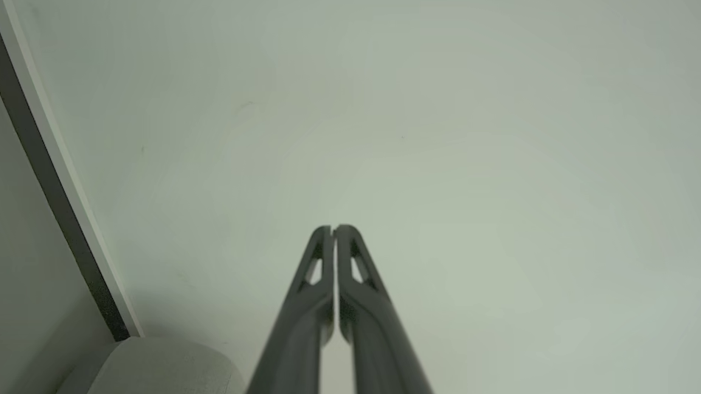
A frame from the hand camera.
So which is further, point (454, 308) or point (232, 16)?
point (454, 308)
depth of point (657, 160)
Use cm.
60.8
Is the camera closer to point (8, 189) than to point (665, 195)? Yes or no?
yes
does the camera sit more than 40 cm from point (463, 145)
Yes or no?
yes
Is the camera more than 100 cm away from point (311, 35)? Yes or no?
no
